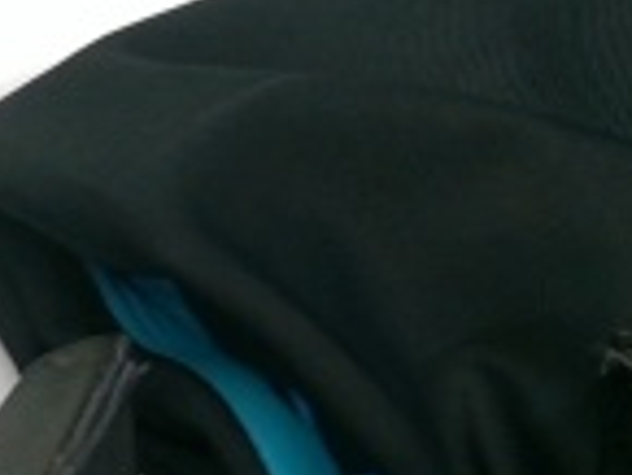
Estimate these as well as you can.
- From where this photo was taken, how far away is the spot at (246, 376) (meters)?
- 0.090 m.
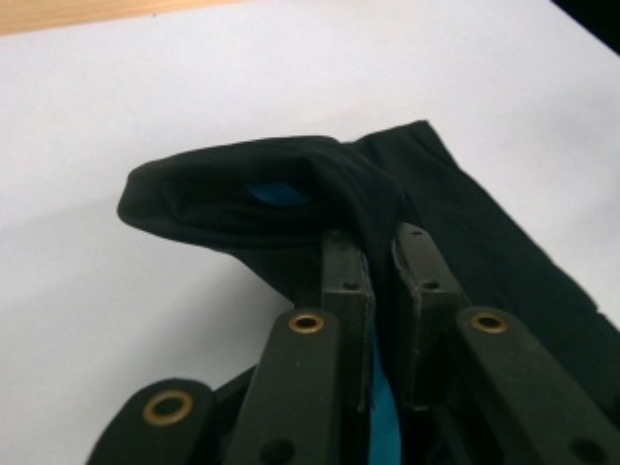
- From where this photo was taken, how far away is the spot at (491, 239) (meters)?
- 0.209 m.
